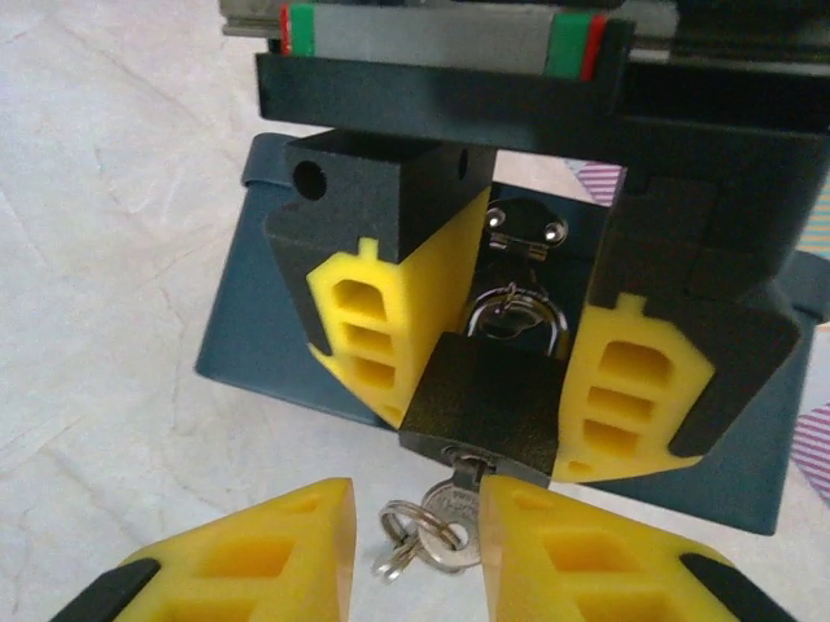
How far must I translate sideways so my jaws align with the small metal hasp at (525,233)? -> 0.028m right.
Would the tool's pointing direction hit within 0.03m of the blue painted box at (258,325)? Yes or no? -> No.
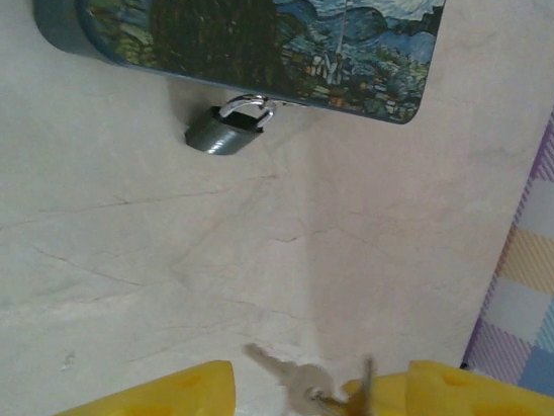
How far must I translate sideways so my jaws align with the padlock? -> 0.046m left.
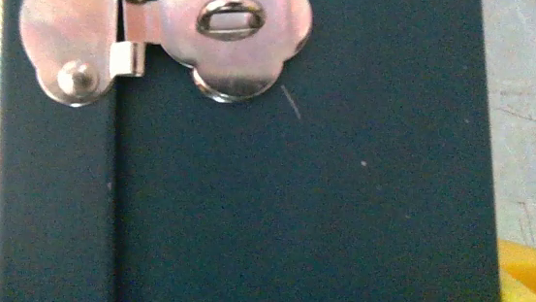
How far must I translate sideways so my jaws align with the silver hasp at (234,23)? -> 0.004m left.
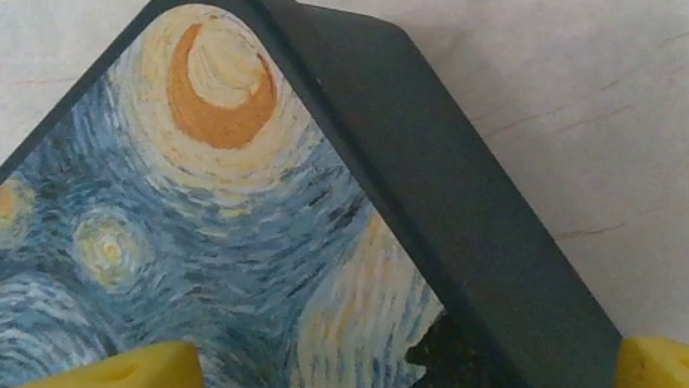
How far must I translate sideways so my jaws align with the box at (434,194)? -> 0.005m right.
